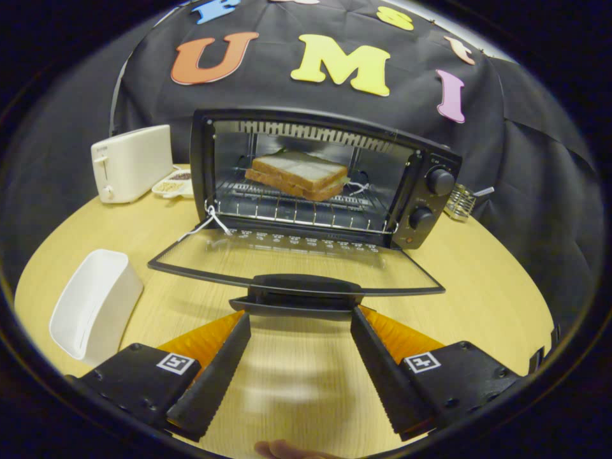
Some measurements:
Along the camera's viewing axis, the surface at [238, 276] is 8.7 inches out.
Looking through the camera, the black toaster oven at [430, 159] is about 8.0 inches away.
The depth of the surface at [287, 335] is 6.5 inches.
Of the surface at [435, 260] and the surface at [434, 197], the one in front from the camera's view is the surface at [434, 197].
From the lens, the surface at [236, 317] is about 4.9 inches away.
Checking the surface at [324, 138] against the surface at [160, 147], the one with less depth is the surface at [324, 138].
